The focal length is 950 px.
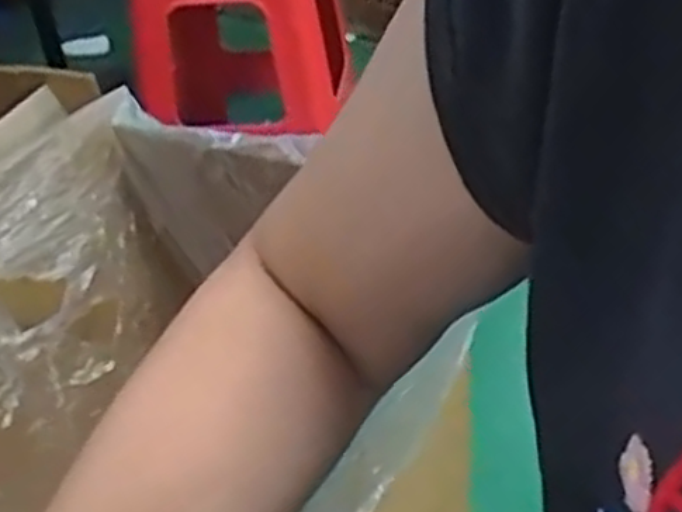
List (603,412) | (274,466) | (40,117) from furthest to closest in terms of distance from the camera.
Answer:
(40,117) → (274,466) → (603,412)

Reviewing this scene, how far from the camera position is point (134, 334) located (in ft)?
3.059

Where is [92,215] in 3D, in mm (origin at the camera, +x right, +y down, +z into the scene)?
(-233, -37, 903)

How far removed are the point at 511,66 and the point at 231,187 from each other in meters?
0.612

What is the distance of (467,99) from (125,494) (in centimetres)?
16.4

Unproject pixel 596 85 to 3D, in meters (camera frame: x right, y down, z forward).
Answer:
(0.065, -0.043, 0.240)

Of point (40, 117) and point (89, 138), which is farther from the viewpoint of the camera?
point (40, 117)

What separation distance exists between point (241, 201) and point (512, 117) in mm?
620

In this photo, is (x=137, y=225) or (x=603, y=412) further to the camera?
(x=137, y=225)

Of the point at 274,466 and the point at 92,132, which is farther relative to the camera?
the point at 92,132

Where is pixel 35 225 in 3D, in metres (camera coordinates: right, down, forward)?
(-0.269, -0.026, 0.850)

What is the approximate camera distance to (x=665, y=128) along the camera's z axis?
228 millimetres

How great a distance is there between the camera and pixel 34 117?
3.327ft

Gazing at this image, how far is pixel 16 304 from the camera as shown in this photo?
82.6 cm

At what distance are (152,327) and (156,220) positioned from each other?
10.9 centimetres

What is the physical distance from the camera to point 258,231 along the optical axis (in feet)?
1.228

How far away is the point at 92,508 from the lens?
0.299 meters

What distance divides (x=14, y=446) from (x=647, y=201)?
69.9 centimetres

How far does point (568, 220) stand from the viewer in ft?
0.856

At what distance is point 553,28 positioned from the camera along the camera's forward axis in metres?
0.242

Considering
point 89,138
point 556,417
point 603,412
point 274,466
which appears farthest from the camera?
point 89,138

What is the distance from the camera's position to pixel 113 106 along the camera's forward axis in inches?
36.70

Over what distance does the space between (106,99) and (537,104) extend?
2.429 ft
